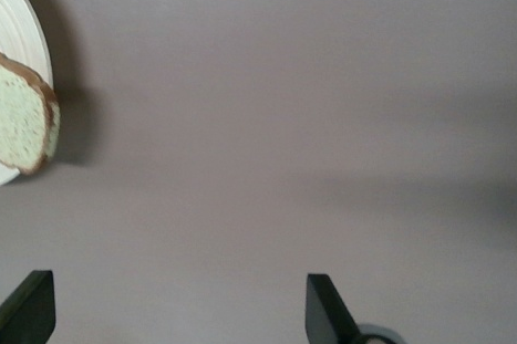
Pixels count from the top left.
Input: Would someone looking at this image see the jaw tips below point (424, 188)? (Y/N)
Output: Y
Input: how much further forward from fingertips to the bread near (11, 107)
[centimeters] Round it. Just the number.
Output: 30
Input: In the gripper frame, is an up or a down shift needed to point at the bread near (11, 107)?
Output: up
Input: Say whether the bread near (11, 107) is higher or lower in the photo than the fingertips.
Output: higher
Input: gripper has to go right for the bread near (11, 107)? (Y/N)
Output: N
